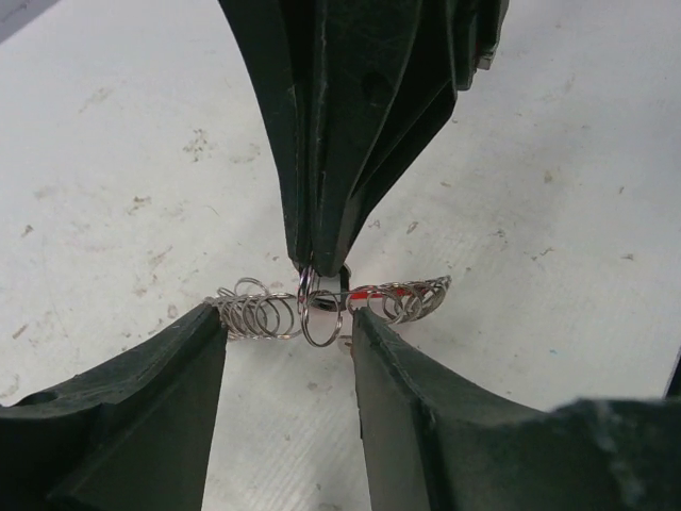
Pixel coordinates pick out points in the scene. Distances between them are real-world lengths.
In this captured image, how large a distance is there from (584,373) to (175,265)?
0.842ft

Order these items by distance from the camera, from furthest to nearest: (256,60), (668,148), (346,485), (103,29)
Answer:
(103,29) → (668,148) → (346,485) → (256,60)

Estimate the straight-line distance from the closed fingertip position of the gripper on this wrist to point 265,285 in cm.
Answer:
15.2

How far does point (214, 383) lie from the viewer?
129 millimetres

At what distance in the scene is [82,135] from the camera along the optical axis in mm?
402

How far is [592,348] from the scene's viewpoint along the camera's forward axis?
0.838ft

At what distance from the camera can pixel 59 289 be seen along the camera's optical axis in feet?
1.029

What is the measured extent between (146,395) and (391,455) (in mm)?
44

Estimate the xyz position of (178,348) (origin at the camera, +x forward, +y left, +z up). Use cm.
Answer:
(9.8, 3.6, -2.0)

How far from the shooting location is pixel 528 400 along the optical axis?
244 millimetres

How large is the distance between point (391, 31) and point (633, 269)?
241 millimetres

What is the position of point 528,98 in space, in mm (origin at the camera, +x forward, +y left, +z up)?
(358, -140, 118)

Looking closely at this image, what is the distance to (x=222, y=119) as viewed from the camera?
1.274 ft

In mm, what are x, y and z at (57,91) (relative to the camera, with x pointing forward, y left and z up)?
(444, 288, 167)

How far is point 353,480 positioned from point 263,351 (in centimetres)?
8.7

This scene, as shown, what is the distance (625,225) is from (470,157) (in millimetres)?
104

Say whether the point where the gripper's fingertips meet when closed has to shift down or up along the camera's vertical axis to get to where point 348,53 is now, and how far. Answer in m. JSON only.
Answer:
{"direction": "up", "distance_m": 0.066}

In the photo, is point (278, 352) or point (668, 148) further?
point (668, 148)

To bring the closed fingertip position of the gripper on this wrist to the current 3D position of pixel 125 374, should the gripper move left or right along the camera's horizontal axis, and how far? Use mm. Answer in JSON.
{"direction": "left", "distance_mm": 22}

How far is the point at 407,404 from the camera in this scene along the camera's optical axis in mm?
73

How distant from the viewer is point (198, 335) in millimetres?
110

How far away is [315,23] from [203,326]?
0.079 m

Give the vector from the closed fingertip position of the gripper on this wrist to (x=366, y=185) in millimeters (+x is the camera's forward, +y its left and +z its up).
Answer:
(12, -27, 43)

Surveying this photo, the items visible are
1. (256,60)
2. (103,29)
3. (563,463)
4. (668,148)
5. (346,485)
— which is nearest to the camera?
(563,463)

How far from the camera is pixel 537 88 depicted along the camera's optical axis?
36.3 centimetres

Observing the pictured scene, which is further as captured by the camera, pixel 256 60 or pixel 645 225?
pixel 645 225

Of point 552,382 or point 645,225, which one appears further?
point 645,225
